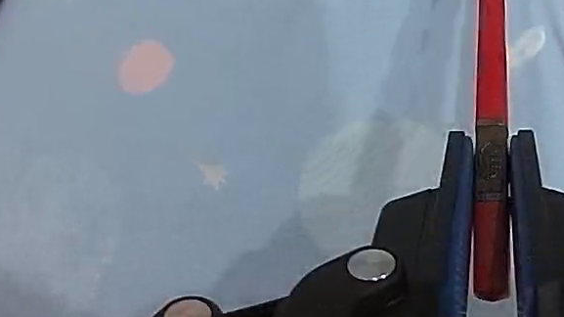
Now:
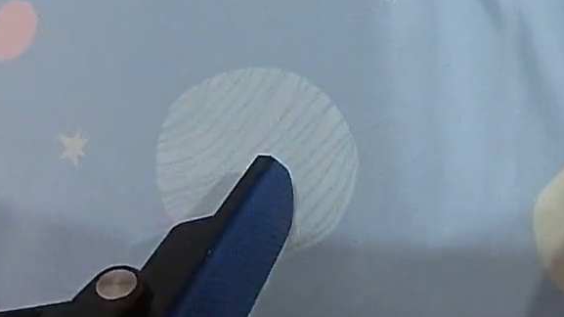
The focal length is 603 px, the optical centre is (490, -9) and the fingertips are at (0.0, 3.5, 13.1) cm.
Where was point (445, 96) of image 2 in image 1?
[548, 151]
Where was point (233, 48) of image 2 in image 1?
[370, 104]
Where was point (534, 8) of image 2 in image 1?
out of view
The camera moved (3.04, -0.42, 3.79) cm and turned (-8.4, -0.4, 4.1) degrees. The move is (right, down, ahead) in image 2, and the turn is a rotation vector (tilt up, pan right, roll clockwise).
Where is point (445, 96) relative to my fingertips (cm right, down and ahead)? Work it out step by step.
Same point in image 1: (548, 151)
Lens distortion: small
Corrected for the turn = (548, 151) rotated by (8.4, 0.4, -4.1) degrees = (559, 55)
Disparity in x = 559 − 445 = 114 px
Pixels from centre = 559 − 490 = 69 px
Depth = (focal length × move right − pixels from centre × move ahead) / disparity = (603 × 3.04 − 69 × 3.79) / 114 = (1833.12 − 261.51) / 114 = 1571.61 / 114 = 13.8 cm
Right of the camera = (x − centre x) × depth / focal length = (445 − 490) × 13.8 / 603 = -1.0 cm
Down from the camera = (y − centre y) × depth / focal length = (96 − (-9)) × 13.8 / 603 = 2.4 cm
From the fingertips = (right, down, depth) − fingertips = (-1.0, 2.4, 13.8) − (0.0, 3.5, 13.1) = (-1.0, -1.1, 0.7) cm
Between the fingers? maybe
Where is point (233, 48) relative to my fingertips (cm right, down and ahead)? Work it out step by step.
Same point in image 1: (370, 104)
Lens distortion: too large to triangulate
Depth ≈ 13.6 cm
Right of the camera ≈ -6.2 cm
Down from the camera ≈ 1.4 cm
From the fingertips = (right, down, depth) − fingertips = (-6.2, 1.4, 13.6) − (0.0, 3.5, 13.1) = (-6.2, -2.1, 0.5) cm
Between the fingers? no
